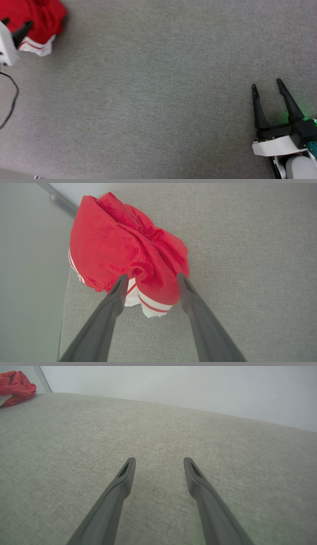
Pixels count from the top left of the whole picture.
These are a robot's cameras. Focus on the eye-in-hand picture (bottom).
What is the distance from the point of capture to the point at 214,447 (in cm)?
15.2

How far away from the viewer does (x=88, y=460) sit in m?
0.133

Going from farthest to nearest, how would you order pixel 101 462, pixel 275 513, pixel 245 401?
1. pixel 245 401
2. pixel 101 462
3. pixel 275 513

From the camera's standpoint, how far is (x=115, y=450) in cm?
14.7

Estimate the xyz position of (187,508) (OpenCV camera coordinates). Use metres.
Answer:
(0.022, 0.042, 0.093)

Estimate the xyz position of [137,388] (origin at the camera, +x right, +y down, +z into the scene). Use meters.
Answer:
(-0.085, -0.270, 0.492)

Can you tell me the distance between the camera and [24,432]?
7.11 inches

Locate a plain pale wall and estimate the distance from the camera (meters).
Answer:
[173, 385], 0.432 meters

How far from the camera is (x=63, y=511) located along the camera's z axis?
9.2cm

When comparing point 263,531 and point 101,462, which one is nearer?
point 263,531

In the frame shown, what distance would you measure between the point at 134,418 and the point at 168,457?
118mm

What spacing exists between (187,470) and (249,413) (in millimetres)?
430

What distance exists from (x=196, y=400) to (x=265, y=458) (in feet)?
1.161

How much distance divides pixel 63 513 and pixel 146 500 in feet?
0.215

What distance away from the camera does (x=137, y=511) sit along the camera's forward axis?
9.2cm

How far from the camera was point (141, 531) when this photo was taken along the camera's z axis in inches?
3.23

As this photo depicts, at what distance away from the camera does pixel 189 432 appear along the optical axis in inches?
7.00

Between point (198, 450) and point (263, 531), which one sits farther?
point (198, 450)
